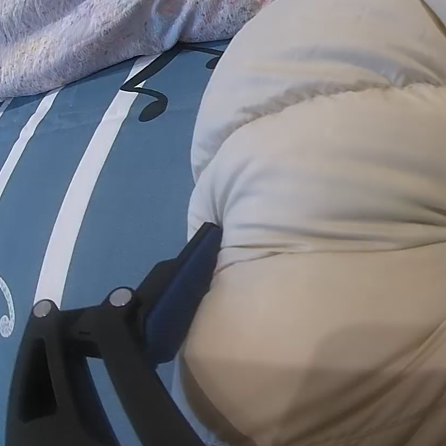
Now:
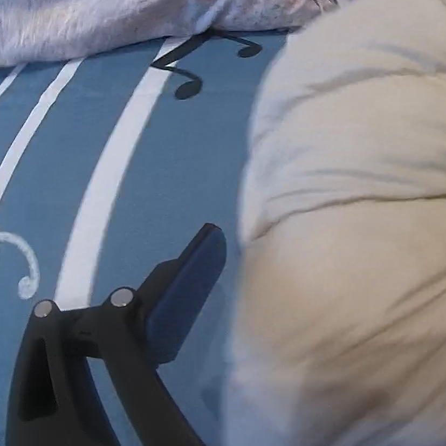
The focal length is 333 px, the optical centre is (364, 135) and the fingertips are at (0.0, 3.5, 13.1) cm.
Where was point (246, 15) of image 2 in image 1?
[211, 24]
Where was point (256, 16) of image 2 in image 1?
[223, 23]
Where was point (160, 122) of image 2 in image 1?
[124, 148]
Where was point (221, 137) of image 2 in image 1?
[181, 160]
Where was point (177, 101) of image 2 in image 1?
[141, 124]
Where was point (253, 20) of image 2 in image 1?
[220, 28]
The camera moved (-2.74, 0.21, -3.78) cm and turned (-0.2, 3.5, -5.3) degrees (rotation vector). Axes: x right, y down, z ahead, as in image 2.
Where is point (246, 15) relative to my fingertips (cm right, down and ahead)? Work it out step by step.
Same point in image 1: (211, 24)
Lens distortion: too large to triangulate
Depth ≈ 29.1 cm
Right of the camera ≈ -11.4 cm
Down from the camera ≈ -11.5 cm
Offset = (right, down, depth) − fingertips = (-11.4, -11.5, 29.1) − (0.0, 3.5, 13.1) = (-11.4, -15.0, 16.0) cm
Would closing now pinch that exact spot? no
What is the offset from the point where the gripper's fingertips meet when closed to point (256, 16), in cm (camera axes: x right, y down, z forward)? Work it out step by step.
Same point in image 1: (223, 23)
Lens distortion: too large to triangulate
Depth ≈ 29.4 cm
Right of the camera ≈ -10.3 cm
Down from the camera ≈ -11.4 cm
Offset = (right, down, depth) − fingertips = (-10.3, -11.4, 29.4) − (0.0, 3.5, 13.1) = (-10.3, -14.9, 16.3) cm
Would closing now pinch that exact spot? no
